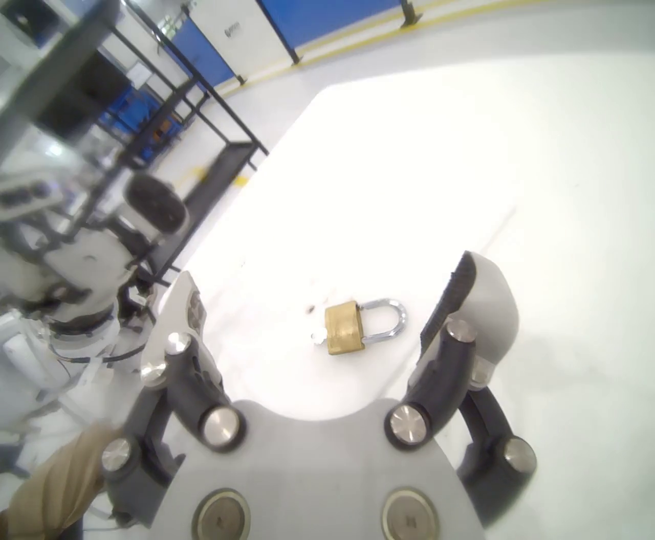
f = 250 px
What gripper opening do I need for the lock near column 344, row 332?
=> The span of the lock near column 344, row 332 from edge to edge is 0.041 m.
